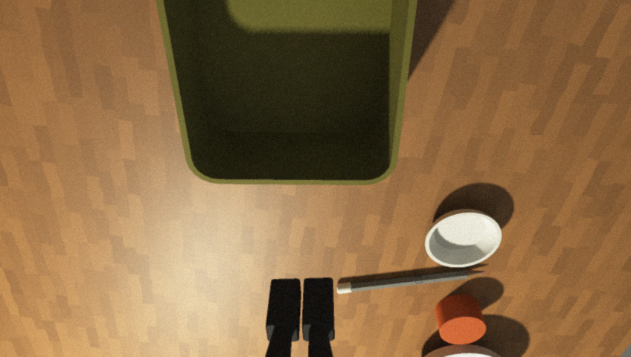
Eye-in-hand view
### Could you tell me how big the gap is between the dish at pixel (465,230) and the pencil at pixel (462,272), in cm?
2

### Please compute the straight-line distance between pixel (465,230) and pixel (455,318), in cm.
9

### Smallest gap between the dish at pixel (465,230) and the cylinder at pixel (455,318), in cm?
6

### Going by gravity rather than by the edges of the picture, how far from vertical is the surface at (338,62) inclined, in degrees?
90

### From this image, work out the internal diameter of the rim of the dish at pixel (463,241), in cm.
6

